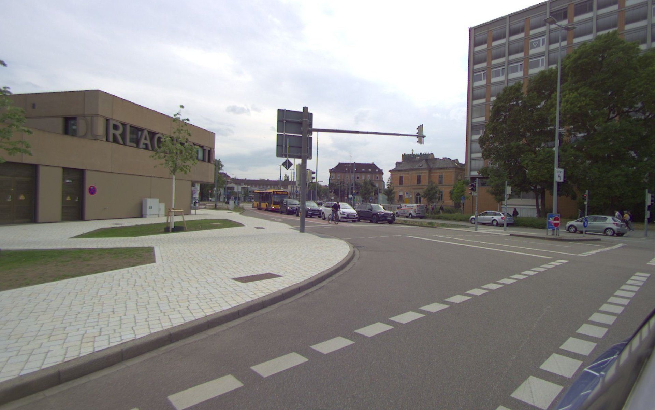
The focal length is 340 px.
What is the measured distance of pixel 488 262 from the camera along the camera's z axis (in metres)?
8.86

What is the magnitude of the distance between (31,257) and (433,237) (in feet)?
46.2

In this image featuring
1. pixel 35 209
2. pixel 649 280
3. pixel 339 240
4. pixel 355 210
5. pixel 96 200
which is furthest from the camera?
pixel 355 210

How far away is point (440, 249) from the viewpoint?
1137 cm

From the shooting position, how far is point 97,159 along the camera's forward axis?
20125 mm

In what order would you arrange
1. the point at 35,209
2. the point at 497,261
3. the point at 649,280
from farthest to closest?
the point at 35,209 > the point at 497,261 > the point at 649,280

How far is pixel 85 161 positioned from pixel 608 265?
23827 mm

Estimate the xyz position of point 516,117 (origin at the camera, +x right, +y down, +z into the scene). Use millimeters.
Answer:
(21994, -9156, 38515)

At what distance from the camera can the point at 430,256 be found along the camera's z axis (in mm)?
9777

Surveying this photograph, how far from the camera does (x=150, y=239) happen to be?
41.1ft

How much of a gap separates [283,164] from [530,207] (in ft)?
160

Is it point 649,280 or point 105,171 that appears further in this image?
point 105,171

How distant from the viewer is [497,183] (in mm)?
36166

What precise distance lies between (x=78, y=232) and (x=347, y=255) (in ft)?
40.2

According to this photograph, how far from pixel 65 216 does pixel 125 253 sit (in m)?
12.6

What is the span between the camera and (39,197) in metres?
17.0

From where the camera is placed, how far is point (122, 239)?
40.9ft

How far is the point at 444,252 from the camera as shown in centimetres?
1045

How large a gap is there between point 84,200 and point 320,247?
1614 cm

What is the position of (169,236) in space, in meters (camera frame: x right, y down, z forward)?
(-6.10, 1.34, 13.45)

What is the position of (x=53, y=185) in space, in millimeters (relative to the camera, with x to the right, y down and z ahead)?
(-14073, -802, 17667)

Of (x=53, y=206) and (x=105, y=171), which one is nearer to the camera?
(x=53, y=206)

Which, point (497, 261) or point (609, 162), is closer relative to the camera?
point (497, 261)
